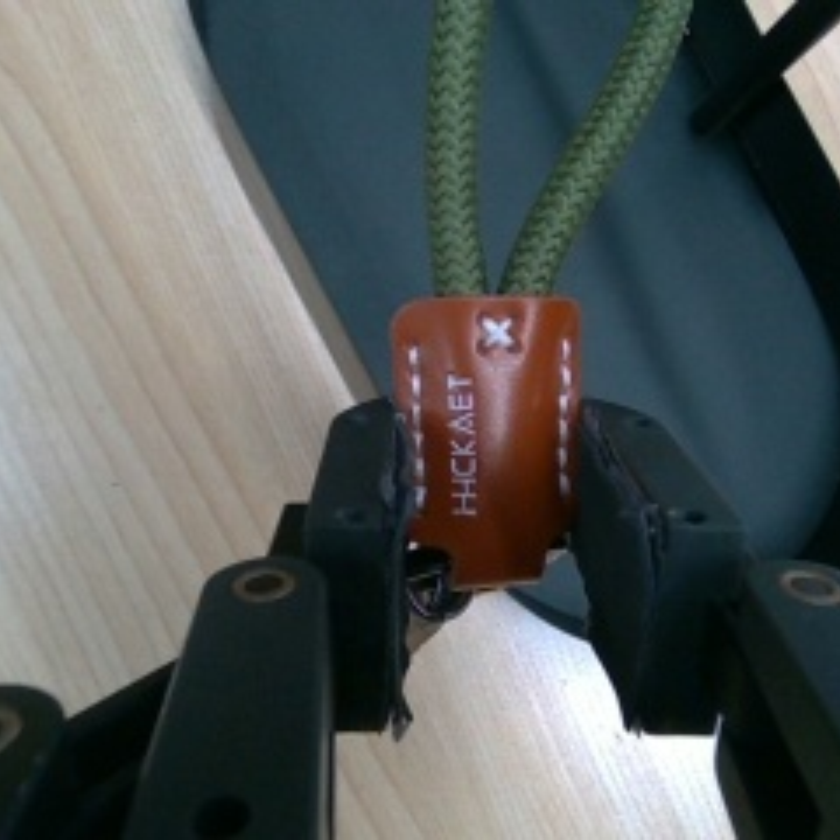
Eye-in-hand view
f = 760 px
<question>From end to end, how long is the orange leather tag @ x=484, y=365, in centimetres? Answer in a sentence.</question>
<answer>Taking its longest dimension, the orange leather tag @ x=484, y=365 measures about 3.7 centimetres.</answer>
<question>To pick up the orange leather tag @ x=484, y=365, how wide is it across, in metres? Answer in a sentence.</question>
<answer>The real width of the orange leather tag @ x=484, y=365 is roughly 0.020 metres.</answer>
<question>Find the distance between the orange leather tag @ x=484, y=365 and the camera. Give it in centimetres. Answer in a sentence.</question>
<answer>In this image, the depth of the orange leather tag @ x=484, y=365 is roughly 9.5 centimetres.</answer>
